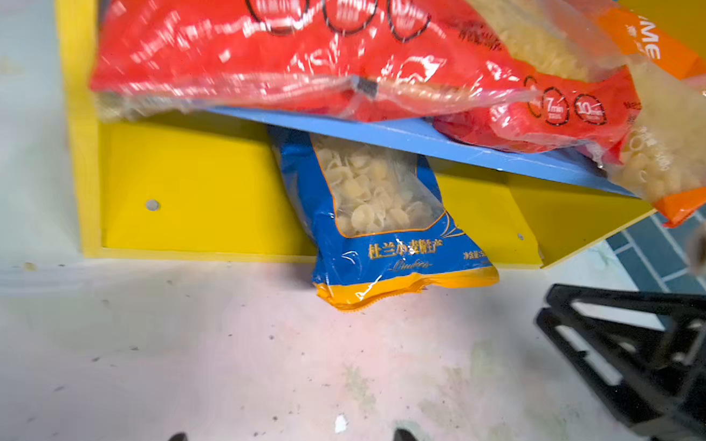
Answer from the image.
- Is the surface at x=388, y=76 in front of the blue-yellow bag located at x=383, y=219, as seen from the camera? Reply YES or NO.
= YES
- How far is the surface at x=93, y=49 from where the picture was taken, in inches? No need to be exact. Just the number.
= 5
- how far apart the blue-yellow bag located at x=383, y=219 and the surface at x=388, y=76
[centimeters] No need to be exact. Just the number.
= 16
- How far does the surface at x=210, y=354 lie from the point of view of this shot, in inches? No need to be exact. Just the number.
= 9
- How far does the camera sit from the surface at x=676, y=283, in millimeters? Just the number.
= 631
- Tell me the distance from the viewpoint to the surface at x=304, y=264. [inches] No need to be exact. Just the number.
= 12
